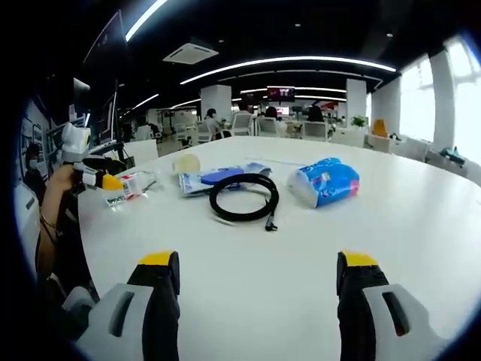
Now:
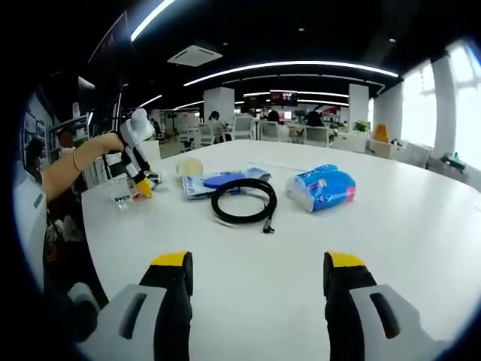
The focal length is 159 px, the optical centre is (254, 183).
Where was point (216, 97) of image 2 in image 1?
[213, 95]
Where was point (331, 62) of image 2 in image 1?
[328, 57]
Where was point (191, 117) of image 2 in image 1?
[188, 116]
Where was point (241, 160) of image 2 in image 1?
[240, 156]
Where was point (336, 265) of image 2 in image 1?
[350, 264]
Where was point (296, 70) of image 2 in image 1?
[293, 66]
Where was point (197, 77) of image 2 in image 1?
[193, 75]
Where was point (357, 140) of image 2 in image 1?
[355, 135]
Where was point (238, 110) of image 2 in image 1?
[235, 108]
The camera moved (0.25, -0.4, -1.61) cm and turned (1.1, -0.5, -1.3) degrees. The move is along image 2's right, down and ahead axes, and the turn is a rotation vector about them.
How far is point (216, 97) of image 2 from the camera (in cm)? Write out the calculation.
In image 1: (213, 95)
Lens distortion: too large to triangulate
Estimated depth ≈ 484.4 cm
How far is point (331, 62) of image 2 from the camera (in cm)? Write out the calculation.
In image 1: (328, 57)
Lens distortion: too large to triangulate
Estimated depth ≈ 280.6 cm
